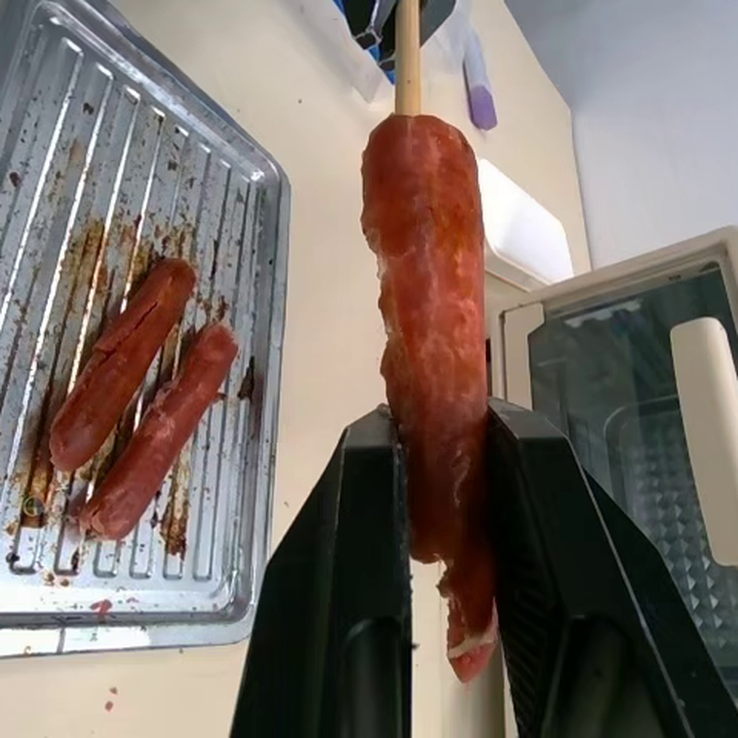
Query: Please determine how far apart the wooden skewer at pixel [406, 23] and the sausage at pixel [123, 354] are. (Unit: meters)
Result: 0.139 meters.
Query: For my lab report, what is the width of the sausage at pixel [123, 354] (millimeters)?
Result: 18 millimeters.
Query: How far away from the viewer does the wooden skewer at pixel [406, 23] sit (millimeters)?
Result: 127 millimeters.
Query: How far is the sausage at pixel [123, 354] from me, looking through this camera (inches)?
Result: 8.0 inches.
